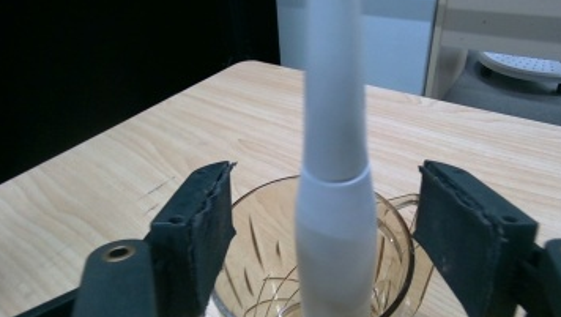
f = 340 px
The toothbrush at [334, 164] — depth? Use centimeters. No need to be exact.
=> Around 8 cm.
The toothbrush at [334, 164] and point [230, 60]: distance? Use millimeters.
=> Around 1461 mm.
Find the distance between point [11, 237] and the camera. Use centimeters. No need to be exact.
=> Around 30 cm.
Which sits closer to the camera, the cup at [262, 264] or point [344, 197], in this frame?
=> Point [344, 197].
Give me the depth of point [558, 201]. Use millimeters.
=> Around 254 mm.
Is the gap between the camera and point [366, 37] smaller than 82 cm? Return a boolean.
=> False
